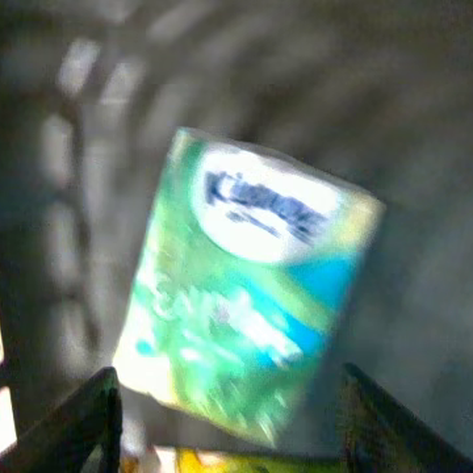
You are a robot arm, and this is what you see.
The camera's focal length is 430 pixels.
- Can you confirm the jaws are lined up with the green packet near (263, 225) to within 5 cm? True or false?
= true
